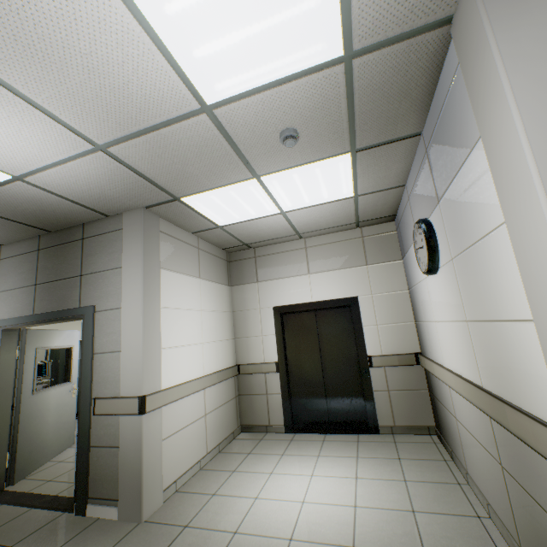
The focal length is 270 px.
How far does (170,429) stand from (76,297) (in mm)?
1998

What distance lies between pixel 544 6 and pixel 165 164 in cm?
258

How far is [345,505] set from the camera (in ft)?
8.52

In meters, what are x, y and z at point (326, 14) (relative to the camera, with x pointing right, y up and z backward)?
(0.28, 1.38, -1.45)

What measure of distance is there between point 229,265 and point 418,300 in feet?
11.0

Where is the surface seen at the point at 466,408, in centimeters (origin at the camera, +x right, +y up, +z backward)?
(175, -123, -248)

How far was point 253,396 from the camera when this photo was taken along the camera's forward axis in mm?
4863

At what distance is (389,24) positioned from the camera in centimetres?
153

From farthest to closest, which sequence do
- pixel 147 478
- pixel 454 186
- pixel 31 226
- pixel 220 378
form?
pixel 220 378 > pixel 31 226 > pixel 147 478 > pixel 454 186

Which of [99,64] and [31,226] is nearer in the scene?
[99,64]

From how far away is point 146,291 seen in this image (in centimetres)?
315

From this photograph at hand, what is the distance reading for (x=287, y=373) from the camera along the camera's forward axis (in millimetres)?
4785

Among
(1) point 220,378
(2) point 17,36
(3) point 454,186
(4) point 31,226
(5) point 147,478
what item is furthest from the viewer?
(1) point 220,378

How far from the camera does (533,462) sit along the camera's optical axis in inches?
58.8

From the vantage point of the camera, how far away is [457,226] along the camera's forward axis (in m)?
2.01

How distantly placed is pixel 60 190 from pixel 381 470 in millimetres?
4641

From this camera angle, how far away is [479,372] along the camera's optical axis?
80.6 inches

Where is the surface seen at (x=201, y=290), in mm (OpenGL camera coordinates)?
(-1139, -263, -4312)

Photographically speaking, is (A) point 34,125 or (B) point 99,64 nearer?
(B) point 99,64

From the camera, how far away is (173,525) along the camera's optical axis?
2561 mm

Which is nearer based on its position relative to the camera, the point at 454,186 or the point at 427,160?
the point at 454,186

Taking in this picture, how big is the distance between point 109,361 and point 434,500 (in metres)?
3.58

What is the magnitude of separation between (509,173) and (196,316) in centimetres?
376
